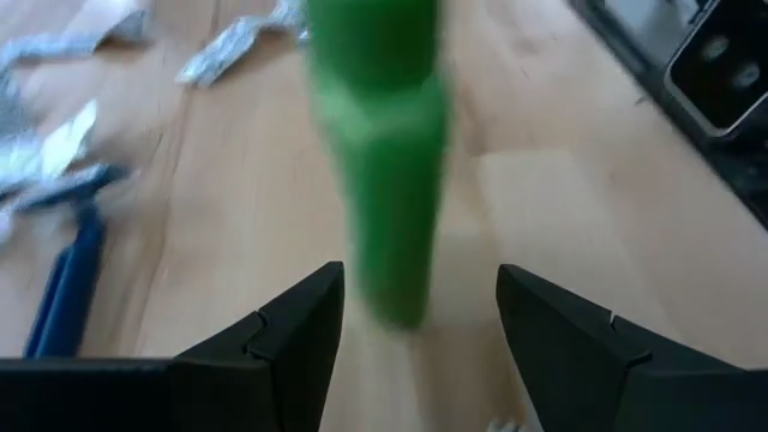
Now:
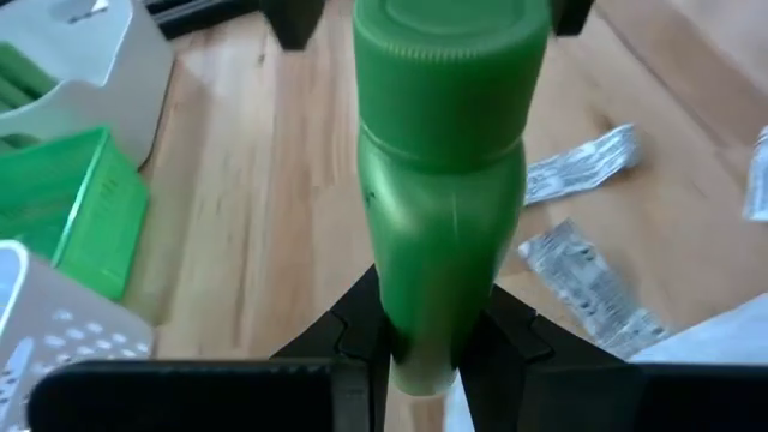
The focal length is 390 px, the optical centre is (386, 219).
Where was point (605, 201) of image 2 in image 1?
[89, 64]
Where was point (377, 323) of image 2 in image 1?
on the gripper
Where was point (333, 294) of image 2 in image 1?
out of view
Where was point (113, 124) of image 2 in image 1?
out of view
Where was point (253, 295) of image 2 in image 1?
out of view
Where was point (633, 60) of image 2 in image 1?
out of view
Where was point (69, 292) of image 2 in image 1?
out of view
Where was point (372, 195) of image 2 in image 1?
moved
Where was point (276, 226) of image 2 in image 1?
out of view
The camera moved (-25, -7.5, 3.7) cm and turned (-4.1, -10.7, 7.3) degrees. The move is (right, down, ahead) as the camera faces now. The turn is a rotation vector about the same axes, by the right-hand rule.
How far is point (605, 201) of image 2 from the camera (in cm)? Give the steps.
Match in image 1: (89, 64)
Lens distortion: small
With the camera's turn undone = (89, 64) rotated by (4.1, 10.7, -7.3) degrees = (168, 83)
Disparity in x = 168 - 605 = -437 px
Pixels from centre = 168 - 386 = -218 px
Depth = (focal length * move right - pixels from centre * move ahead) / disparity = (390 * (-25) - (-218) * 3.7) / (-437) = (-9750 - (-806.6)) / (-437) = -8943.4 / (-437) = 20.5 cm
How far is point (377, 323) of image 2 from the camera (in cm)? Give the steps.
Match in image 1: it moves with the camera, so can't triangulate
Depth ≈ 7.0 cm
